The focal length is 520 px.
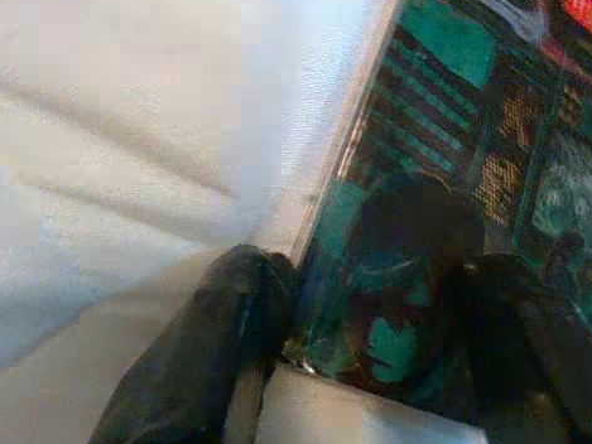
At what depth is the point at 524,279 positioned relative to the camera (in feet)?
0.267

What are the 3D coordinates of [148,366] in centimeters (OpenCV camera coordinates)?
(-1.9, 1.9, 6.7)

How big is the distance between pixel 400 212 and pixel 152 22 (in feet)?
0.186

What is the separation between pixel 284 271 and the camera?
0.297ft

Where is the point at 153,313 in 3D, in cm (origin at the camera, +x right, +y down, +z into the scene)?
(-2.4, 1.6, 8.8)

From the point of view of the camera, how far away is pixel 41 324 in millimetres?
81

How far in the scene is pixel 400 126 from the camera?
105 mm

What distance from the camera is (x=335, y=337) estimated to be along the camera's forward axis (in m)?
0.098

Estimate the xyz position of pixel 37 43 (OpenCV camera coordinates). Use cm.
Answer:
(-3.8, -2.6, 7.8)

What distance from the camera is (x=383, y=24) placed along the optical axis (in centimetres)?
10.8

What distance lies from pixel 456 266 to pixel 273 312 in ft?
0.124

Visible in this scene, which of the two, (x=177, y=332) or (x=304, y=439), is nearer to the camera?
(x=177, y=332)

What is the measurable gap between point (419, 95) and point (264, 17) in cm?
3.6

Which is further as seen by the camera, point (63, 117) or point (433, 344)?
point (433, 344)

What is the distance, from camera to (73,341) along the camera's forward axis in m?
0.084

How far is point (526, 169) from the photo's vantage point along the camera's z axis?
0.377ft

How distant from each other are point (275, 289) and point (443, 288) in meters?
0.037

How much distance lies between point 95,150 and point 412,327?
66 mm

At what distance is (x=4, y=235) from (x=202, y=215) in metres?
0.030

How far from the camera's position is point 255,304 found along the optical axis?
0.076 metres
